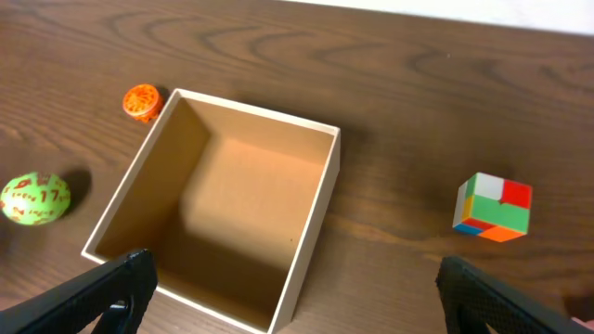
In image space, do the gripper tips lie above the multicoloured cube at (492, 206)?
No.
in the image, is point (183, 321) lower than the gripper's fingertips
Yes.
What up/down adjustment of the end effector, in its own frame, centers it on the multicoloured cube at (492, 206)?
3.2 in down.
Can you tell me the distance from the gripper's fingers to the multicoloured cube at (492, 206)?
10.4 in.
